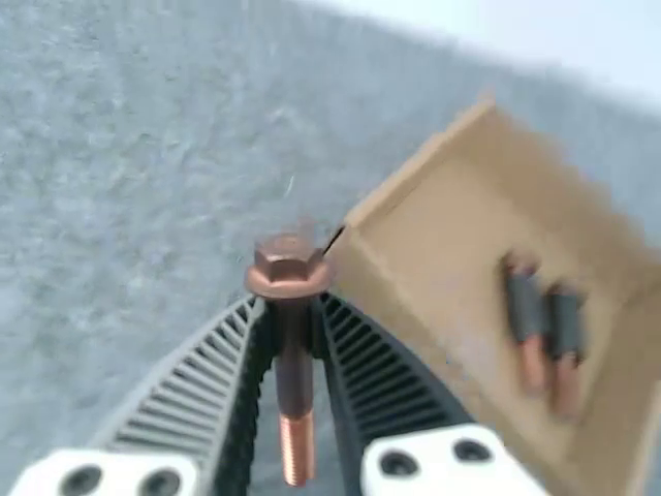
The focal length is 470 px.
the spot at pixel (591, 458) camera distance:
186 millimeters
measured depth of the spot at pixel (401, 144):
240 millimeters
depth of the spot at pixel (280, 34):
256 millimeters
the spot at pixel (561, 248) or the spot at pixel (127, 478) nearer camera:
the spot at pixel (127, 478)
